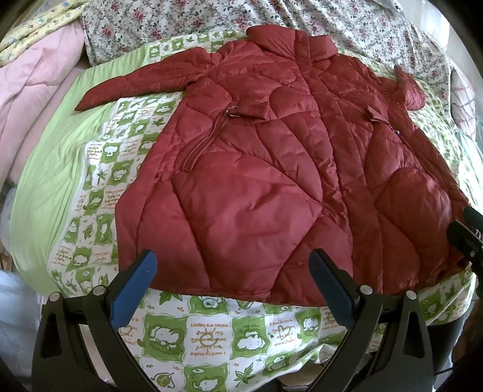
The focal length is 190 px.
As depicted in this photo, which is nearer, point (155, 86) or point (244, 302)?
point (244, 302)

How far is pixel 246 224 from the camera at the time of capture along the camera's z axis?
0.154 m

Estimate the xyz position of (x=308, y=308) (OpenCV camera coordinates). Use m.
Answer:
(0.072, 0.105, 0.144)

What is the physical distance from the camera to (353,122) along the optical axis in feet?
0.780

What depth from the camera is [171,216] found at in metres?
0.156

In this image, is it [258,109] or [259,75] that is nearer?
[258,109]

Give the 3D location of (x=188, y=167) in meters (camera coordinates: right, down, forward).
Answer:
(-0.047, -0.032, 0.190)

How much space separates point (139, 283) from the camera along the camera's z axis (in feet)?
0.262

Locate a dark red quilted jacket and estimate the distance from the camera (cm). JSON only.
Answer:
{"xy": [272, 169], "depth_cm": 19.1}

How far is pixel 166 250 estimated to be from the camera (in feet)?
0.474

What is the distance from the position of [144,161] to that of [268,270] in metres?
0.170

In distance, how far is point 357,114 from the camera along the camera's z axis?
0.805 ft

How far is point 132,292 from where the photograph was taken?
0.072 m

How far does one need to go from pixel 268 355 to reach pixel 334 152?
0.244 m

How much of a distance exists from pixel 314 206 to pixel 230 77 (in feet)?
0.916

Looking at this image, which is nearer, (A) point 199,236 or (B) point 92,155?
(A) point 199,236

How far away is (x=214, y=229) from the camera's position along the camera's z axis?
0.496ft

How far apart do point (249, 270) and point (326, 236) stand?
7.8 centimetres
